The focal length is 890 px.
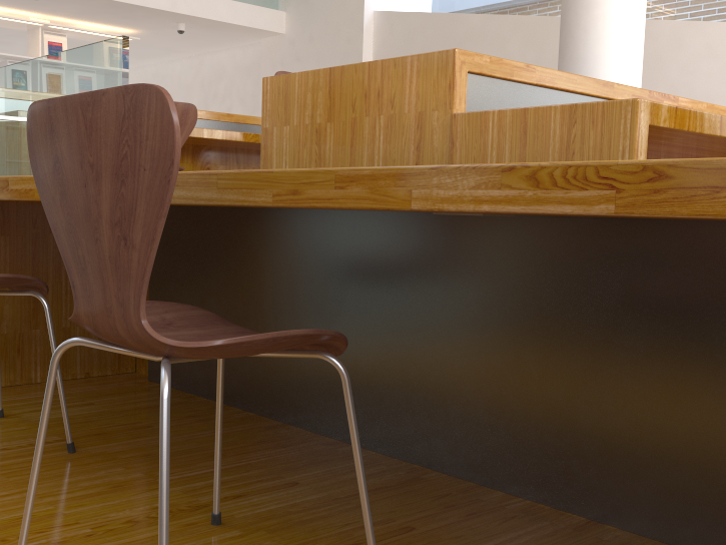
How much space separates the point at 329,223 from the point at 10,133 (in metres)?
1.15

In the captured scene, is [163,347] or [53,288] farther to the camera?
[53,288]

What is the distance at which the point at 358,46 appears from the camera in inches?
328

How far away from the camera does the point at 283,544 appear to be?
146cm

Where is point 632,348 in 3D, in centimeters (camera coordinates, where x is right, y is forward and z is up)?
(47, 159, -13)

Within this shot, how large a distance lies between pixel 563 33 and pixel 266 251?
302cm

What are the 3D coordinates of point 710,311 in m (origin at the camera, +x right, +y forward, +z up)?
(0.57, 1.49, -0.06)

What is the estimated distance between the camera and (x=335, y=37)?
8.55 meters

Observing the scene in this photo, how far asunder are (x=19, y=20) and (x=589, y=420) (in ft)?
26.2

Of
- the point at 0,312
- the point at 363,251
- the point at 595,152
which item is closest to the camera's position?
the point at 595,152

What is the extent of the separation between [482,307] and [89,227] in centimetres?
93

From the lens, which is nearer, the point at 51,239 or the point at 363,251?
the point at 363,251

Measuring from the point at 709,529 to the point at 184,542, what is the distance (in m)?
0.87

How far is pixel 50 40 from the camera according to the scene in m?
8.67

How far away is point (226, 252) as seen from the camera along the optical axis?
246cm

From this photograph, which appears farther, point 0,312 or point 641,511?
point 0,312

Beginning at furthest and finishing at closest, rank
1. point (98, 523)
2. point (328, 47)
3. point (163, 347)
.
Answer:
point (328, 47) → point (98, 523) → point (163, 347)

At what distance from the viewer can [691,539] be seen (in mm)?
1522

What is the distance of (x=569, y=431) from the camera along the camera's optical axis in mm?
1687

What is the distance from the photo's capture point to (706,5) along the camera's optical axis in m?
6.38

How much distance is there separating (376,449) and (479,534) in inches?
21.0

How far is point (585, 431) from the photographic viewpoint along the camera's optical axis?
1662 millimetres

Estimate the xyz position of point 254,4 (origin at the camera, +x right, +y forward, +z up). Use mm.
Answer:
(-1088, 8940, 2686)
